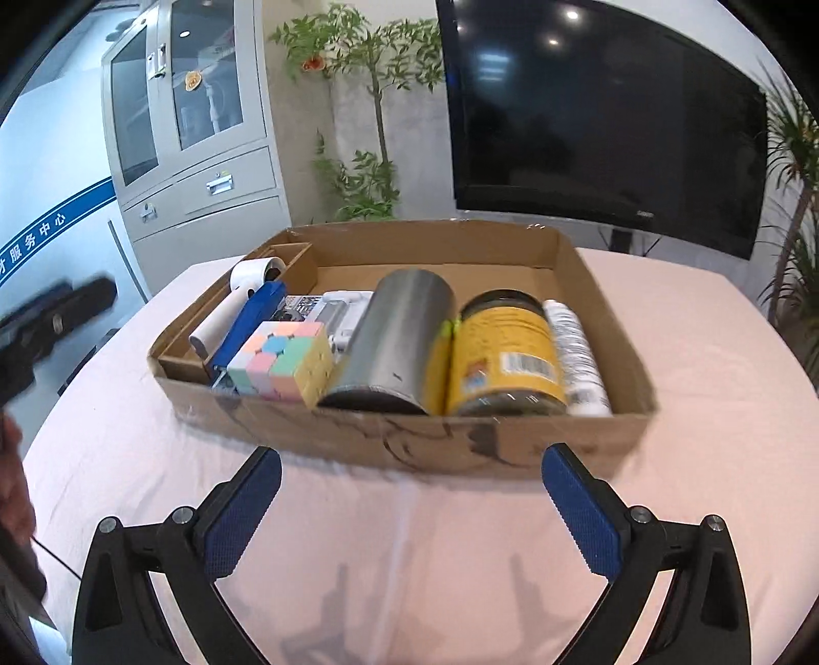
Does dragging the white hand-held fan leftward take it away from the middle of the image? Yes.
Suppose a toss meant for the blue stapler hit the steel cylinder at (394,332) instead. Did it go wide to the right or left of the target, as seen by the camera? Right.
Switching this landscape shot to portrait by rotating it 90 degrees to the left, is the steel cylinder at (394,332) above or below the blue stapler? Above.
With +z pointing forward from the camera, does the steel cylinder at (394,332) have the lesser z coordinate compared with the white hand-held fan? Yes.
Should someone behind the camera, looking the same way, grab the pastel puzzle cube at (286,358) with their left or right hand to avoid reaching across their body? Left.
